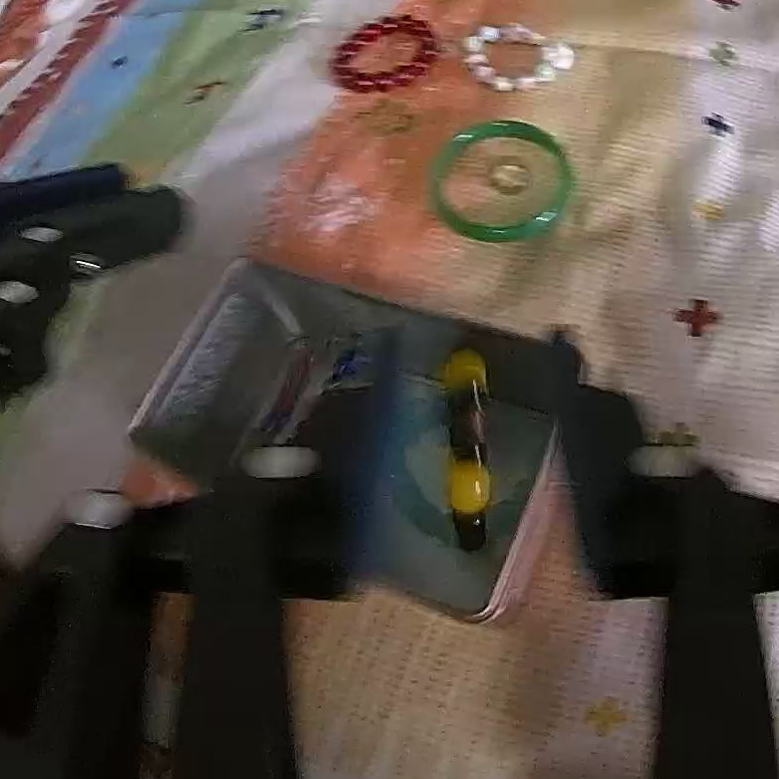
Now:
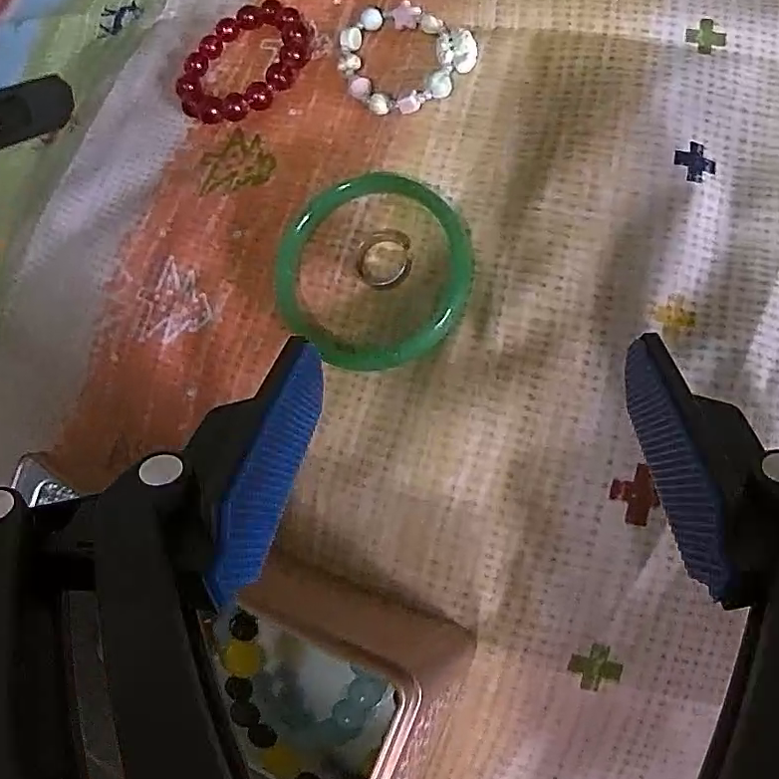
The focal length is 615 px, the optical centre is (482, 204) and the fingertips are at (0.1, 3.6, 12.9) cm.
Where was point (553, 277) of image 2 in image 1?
[628, 188]
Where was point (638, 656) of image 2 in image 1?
[706, 429]
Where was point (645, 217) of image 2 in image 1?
[688, 156]
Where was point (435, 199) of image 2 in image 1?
[546, 142]
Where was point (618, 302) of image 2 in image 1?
[672, 204]
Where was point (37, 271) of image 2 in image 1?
[198, 183]
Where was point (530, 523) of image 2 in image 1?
[622, 340]
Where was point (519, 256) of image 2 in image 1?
[604, 175]
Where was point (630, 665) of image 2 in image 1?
[701, 436]
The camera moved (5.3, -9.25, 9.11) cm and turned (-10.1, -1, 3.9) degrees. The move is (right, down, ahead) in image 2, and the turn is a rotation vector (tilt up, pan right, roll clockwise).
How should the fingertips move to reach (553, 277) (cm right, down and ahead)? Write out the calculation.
Match in image 1: (628, 188)
Lens distortion: small
With the camera's turn undone = (628, 188) rotated by (10.1, 1, -3.9) degrees = (638, 67)
Disparity in y = 67 - 277 = -210 px
Pixels from centre = 67 - 204 = -137 px
Depth = (focal length * move down - pixels from centre * move ahead) / disparity = (615 * (-9.25) - (-137) * 9.11) / (-210) = (-5688.75 - (-1248.07)) / (-210) = -4440.68 / (-210) = 21.1 cm
Right of the camera = (x - centre x) * depth / focal length = (553 - 482) * 21.1 / 615 = 2.4 cm
Down from the camera = (y - centre y) * depth / focal length = (277 - 204) * 21.1 / 615 = 2.5 cm
Offset = (right, down, depth) - fingertips = (2.4, 2.5, 21.1) - (0.1, 3.6, 12.9) = (2.3, -1.1, 8.2) cm
Would the fingertips close on that exact spot? no
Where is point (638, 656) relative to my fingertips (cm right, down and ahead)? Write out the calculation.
Match in image 1: (706, 429)
Lens distortion: too large to triangulate
Depth by eye ~ 14.4 cm
Right of the camera ~ 4.7 cm
Down from the camera ~ 13.7 cm
Offset = (right, down, depth) - fingertips = (4.7, 13.7, 14.4) - (0.1, 3.6, 12.9) = (4.6, 10.1, 1.5) cm
Would the fingertips close on that exact spot? no
